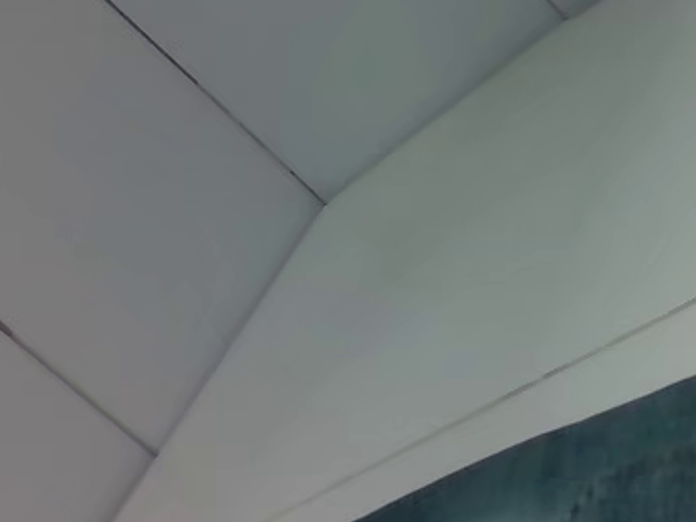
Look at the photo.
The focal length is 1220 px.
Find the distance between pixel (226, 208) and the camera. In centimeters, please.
approximately 131.5 centimeters
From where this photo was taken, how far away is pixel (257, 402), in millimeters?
approximately 1038 millimeters
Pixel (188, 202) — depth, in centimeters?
approximately 128.8 centimeters
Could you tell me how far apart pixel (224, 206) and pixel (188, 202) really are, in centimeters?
approximately 4.3 centimeters
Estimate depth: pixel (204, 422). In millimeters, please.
approximately 1125 millimeters
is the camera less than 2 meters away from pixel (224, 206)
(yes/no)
yes
